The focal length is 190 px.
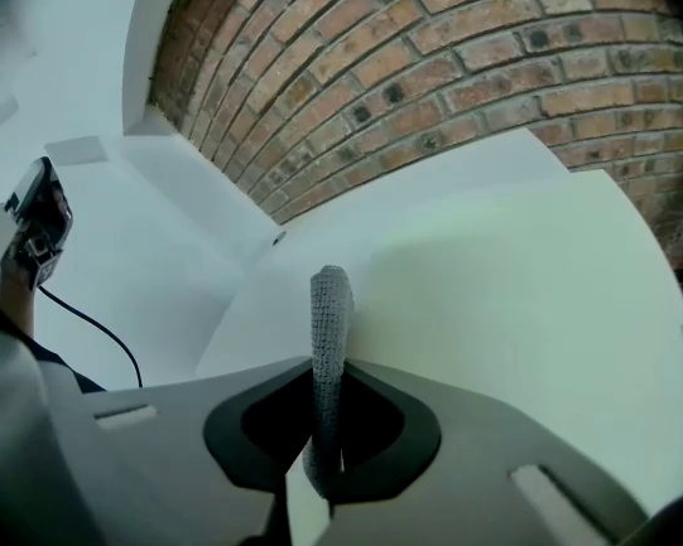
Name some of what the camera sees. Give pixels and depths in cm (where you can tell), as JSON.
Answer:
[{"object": "knitted grey cloth", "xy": [328, 341], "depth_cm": 8.2}, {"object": "pale board", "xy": [522, 303]}]

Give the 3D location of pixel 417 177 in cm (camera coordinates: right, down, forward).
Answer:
(15.6, -19.4, 34.8)

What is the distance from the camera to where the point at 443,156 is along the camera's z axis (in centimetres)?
32.9

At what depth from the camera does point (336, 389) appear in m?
0.079

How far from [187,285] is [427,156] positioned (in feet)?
2.566

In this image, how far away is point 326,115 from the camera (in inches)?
13.47

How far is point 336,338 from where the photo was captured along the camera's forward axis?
82mm

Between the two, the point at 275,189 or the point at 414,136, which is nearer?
the point at 414,136

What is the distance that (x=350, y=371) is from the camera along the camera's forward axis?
76 millimetres

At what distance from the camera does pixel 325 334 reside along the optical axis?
0.272ft

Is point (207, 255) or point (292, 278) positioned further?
point (207, 255)

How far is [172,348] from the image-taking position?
0.485 m

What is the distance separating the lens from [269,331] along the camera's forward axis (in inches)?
13.90

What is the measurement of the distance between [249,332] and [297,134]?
0.492 meters

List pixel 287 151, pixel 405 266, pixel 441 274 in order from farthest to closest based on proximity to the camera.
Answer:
pixel 287 151, pixel 405 266, pixel 441 274

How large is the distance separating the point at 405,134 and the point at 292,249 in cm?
39.6

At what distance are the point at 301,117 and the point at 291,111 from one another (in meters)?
0.029

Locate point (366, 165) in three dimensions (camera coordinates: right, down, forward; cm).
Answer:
(6.4, -26.2, 42.5)
